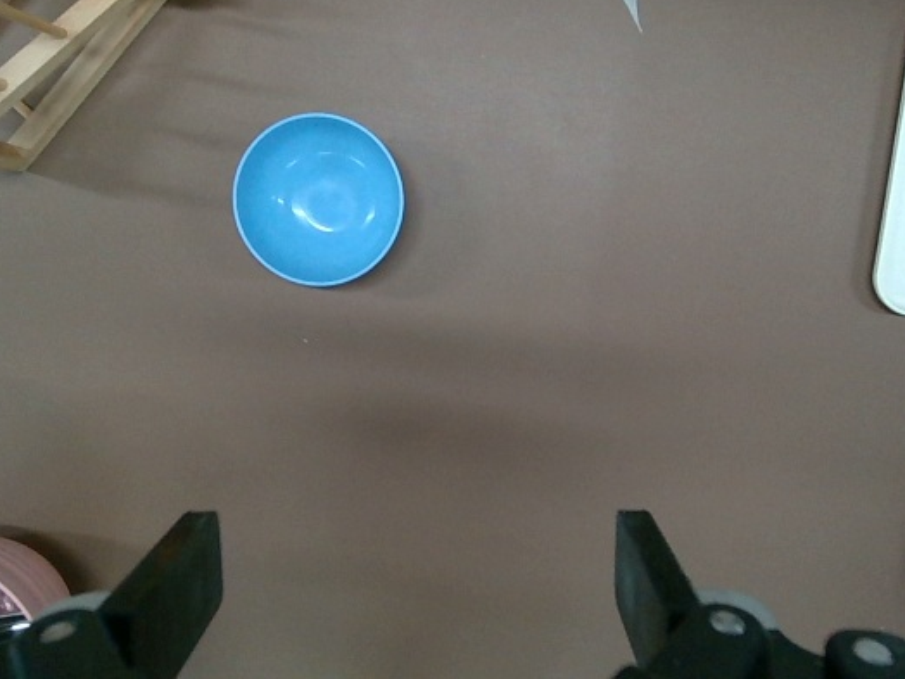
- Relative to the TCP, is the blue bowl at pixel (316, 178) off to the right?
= no
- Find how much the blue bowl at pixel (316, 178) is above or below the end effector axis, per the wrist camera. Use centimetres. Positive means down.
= -10.5
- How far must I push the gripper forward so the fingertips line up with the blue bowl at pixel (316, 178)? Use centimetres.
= 40.2
